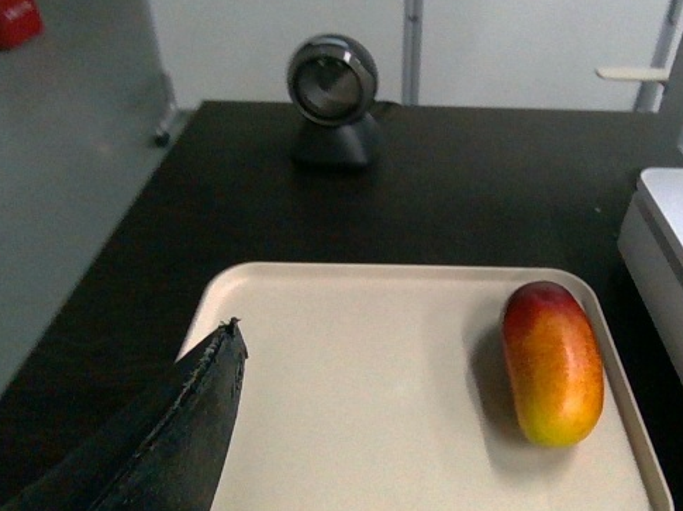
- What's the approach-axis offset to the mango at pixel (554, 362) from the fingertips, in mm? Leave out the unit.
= 162
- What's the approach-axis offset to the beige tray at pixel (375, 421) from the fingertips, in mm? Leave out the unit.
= 161
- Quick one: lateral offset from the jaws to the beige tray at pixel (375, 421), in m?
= left: 0.034
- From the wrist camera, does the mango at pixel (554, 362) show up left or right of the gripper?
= right
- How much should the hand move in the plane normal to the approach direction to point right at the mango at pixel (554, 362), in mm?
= right: 73; down: 179
